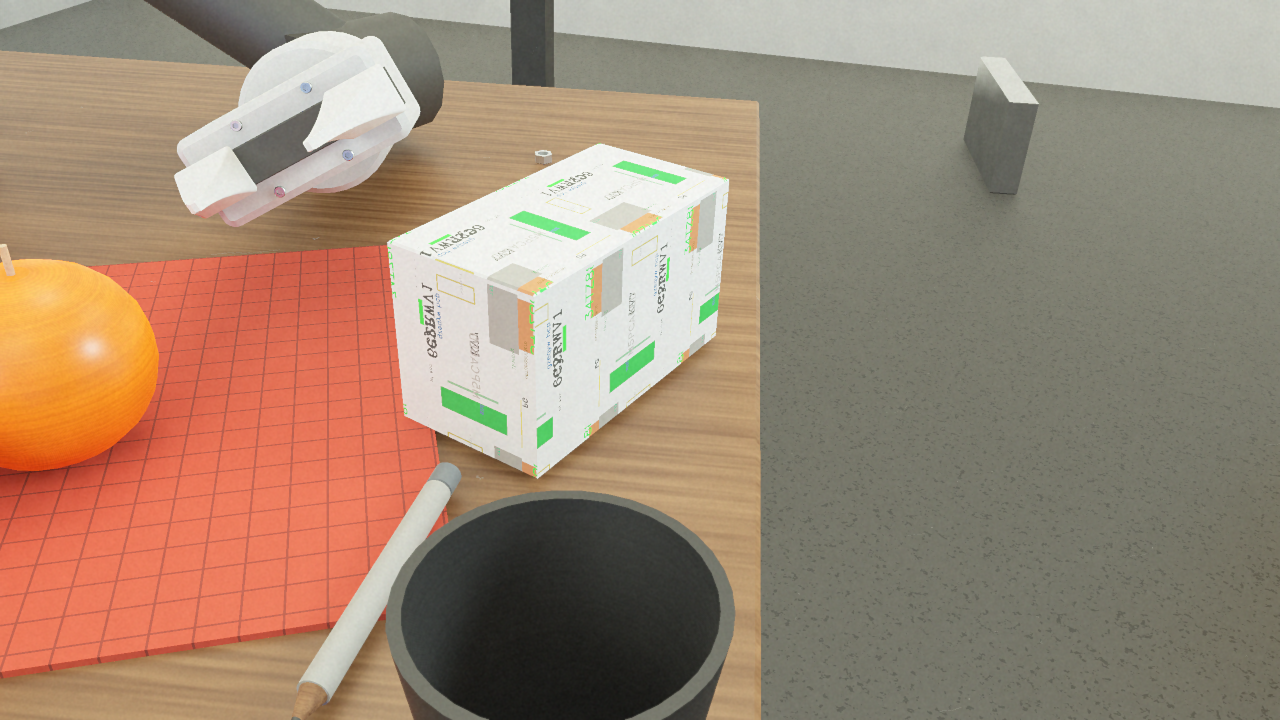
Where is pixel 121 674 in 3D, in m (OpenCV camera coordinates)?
(-0.144, 0.087, 0.288)

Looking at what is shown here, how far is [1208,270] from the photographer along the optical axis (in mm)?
2058

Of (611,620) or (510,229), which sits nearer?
(611,620)

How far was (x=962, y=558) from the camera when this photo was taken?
4.315ft

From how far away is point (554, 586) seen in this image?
9.82 inches

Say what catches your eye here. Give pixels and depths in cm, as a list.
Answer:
- pen (373,594): 30.1 cm

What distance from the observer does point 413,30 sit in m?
0.60

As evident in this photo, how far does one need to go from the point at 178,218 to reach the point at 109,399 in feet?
0.76

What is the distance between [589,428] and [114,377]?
16.0 centimetres

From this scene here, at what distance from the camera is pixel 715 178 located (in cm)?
41.3

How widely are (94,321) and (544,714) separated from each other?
196 mm

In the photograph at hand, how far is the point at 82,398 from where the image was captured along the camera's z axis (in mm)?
330

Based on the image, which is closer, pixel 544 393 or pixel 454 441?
pixel 544 393

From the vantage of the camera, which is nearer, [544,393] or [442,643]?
[442,643]

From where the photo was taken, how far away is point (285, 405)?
0.40 metres

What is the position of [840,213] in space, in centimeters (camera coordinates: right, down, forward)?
(43.0, -31.4, 223.0)

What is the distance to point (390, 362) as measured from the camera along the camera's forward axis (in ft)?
1.40

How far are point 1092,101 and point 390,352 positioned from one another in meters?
3.00
